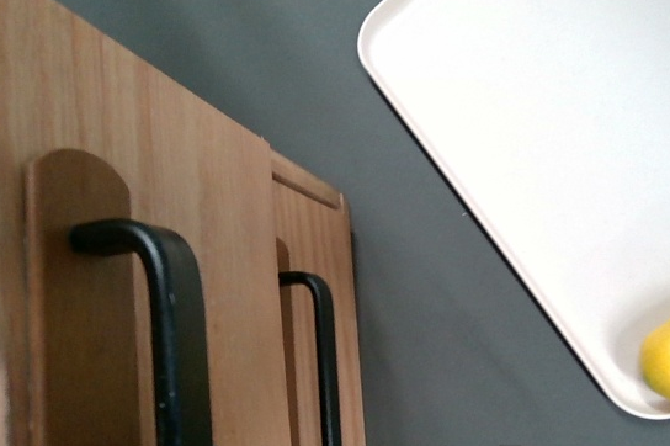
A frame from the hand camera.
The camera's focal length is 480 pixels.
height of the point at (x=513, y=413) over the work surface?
0 mm
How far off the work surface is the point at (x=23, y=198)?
273 mm
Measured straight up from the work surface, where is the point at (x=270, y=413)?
179 mm
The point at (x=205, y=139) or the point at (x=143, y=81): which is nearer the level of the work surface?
The point at (x=205, y=139)
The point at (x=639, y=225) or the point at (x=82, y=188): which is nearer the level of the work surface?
The point at (x=639, y=225)
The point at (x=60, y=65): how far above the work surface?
258 mm
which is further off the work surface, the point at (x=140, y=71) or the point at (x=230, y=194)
The point at (x=140, y=71)
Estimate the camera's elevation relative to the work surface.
367 mm
